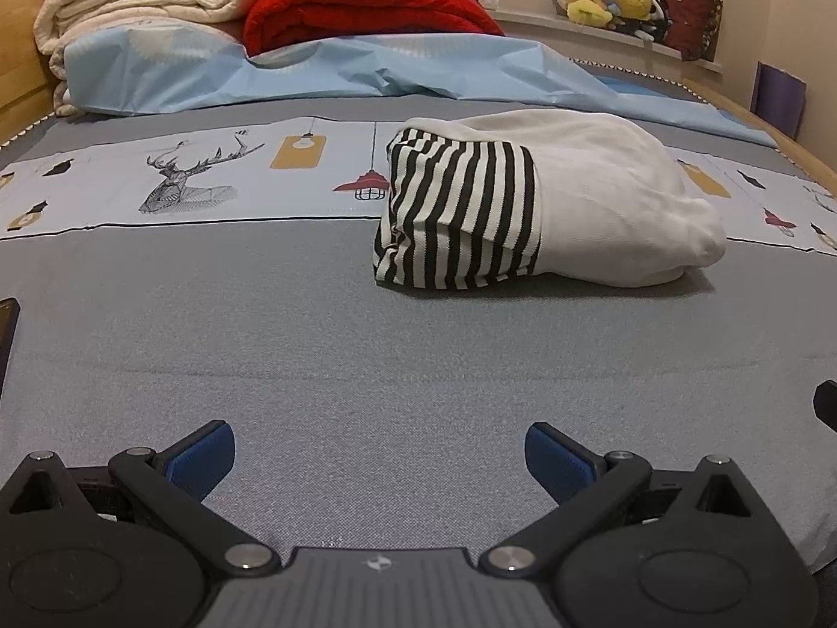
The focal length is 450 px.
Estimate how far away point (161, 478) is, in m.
0.079
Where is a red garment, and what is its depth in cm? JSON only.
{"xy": [320, 5], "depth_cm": 76.9}
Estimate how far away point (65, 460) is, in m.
0.225
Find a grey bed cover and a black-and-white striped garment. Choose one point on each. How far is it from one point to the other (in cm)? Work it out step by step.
Grey bed cover: at (380, 412), depth ~ 27.0 cm
Black-and-white striped garment: at (460, 222), depth ~ 32.1 cm
Difference in the image plane ~ 14.0 cm
Depth difference = 32.1 - 27.0 = 5.1 cm
Straight-line distance = sqrt(difference in the image plane**2 + depth difference**2) = sqrt(14.0**2 + 5.1**2) = 14.9 cm
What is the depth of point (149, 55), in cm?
75.0
